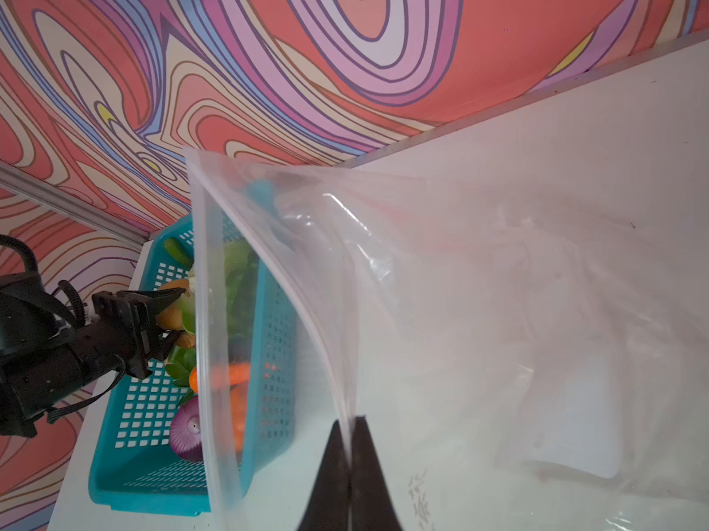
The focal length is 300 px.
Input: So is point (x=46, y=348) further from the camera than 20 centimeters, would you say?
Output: yep
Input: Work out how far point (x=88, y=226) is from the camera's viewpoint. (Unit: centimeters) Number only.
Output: 69.8
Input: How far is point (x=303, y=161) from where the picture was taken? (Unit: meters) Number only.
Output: 0.541
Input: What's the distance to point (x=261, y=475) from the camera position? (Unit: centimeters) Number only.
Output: 36.6
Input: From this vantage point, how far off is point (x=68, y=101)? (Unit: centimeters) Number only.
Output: 46.2
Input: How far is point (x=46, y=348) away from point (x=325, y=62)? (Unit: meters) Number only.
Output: 0.433
